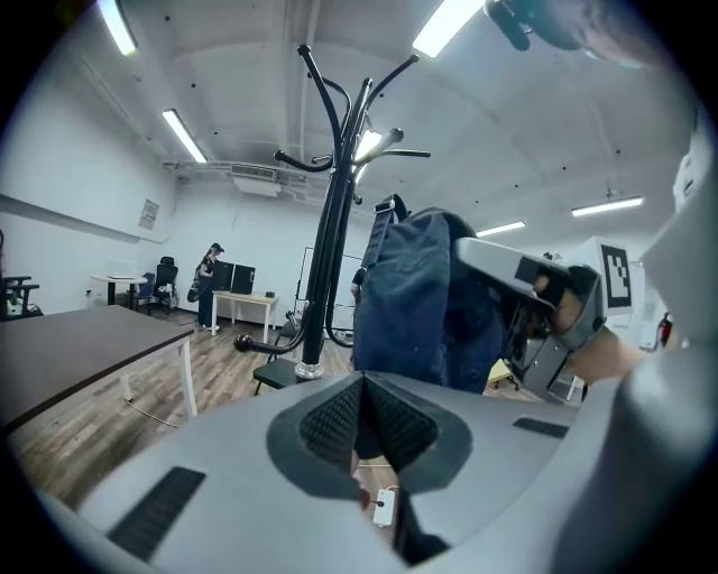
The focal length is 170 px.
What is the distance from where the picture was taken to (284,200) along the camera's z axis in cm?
326.1

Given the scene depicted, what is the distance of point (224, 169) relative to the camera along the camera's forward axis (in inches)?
93.54

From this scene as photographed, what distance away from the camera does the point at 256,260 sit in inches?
126.20

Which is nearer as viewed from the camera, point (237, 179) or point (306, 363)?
point (306, 363)

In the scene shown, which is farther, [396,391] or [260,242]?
[260,242]

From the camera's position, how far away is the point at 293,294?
11.239 feet

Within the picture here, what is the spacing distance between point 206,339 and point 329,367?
1.98 meters

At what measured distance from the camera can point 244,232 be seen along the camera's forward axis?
309.9 cm

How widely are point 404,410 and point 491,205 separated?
486.2 centimetres

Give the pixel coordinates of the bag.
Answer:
[422, 302]

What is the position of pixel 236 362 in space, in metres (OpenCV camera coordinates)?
(-1.526, 0.930, 1.724)

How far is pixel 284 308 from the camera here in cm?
338.8

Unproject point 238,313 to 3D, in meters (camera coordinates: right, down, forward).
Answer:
(-2.592, 0.549, 3.156)

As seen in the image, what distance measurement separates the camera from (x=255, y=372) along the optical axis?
109.7cm

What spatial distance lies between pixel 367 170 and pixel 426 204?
1758mm

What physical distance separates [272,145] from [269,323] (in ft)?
11.10

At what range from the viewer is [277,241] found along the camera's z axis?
3.30 m

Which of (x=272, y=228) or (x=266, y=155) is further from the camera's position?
(x=272, y=228)
